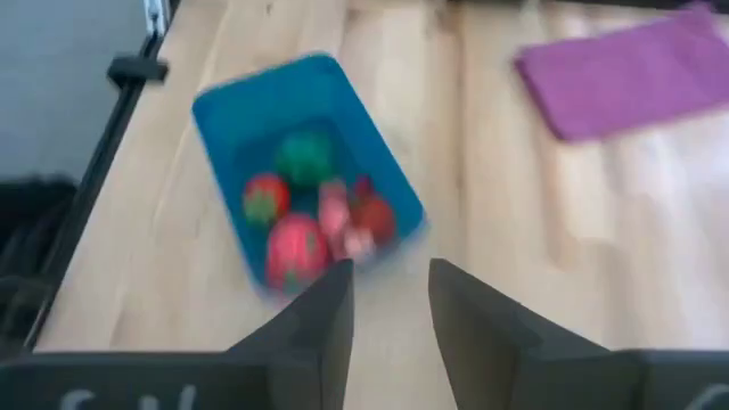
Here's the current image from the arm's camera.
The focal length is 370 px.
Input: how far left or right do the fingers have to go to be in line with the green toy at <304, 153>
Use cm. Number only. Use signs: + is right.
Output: -5.8
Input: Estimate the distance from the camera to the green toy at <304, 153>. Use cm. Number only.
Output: 30.8
